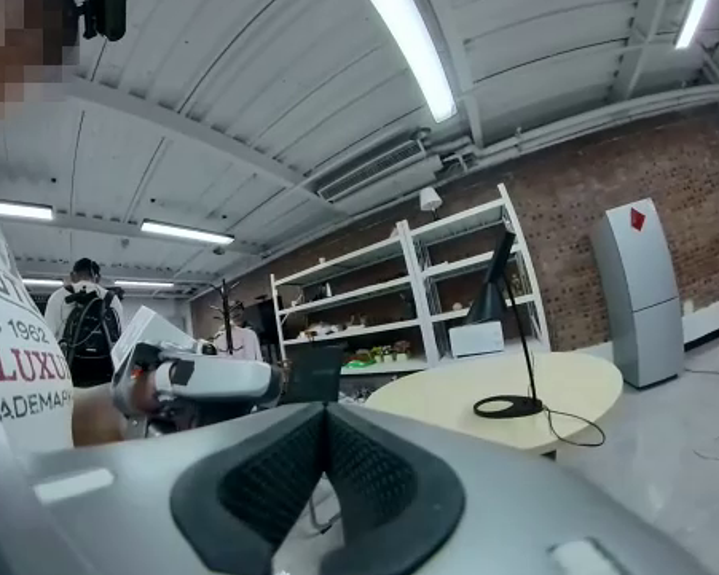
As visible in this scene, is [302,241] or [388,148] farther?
[302,241]

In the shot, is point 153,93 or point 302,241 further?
point 302,241

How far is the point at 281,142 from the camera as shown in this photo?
6.461ft

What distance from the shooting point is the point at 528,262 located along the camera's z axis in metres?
1.721

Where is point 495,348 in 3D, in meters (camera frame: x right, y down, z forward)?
(1.120, 0.490, 1.851)

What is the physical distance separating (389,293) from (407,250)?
78.1cm

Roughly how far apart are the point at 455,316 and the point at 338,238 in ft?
6.610

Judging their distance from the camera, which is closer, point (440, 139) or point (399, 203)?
point (440, 139)

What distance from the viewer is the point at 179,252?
357.5 cm

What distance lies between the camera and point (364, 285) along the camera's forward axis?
10.152 feet

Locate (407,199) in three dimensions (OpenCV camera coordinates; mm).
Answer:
(597, -1066, 2851)

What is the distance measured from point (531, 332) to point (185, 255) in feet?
17.486

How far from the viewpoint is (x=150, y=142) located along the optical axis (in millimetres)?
1404

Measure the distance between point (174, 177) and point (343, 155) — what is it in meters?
1.756

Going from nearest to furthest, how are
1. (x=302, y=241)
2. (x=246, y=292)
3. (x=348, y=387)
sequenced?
(x=348, y=387) → (x=302, y=241) → (x=246, y=292)

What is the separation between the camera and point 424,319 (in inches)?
84.63

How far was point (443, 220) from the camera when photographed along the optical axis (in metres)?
2.105

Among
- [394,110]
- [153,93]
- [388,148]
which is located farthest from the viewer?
[388,148]

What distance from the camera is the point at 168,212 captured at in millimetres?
2395

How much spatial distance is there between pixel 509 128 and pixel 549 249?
1.409m

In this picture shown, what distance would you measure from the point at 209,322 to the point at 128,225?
9.884 ft

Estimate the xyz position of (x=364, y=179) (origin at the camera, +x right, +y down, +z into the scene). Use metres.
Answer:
(0.068, -1.146, 2.427)

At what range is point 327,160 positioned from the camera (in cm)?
240.6
